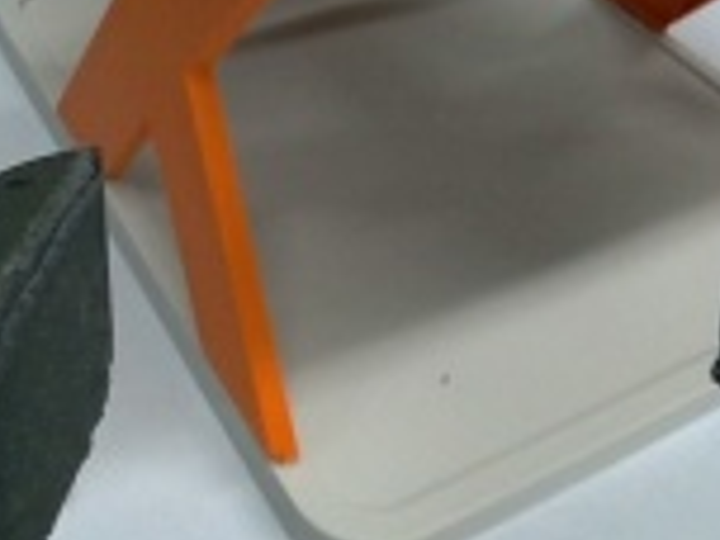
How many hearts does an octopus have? An octopus has three hearts.
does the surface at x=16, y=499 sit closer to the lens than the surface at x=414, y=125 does yes
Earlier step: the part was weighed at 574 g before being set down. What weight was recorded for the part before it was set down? The recorded weight was 574 g.
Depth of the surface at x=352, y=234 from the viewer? 30.7 cm
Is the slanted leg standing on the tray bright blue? No, the slanted leg is orange.
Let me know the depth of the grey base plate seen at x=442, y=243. 30.9 cm
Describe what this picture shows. An orange angled piece stands on a pale grey, round-cornered base that lies on a white surface, with a dark gripper finger at the left.
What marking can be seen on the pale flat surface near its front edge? A small dark speck
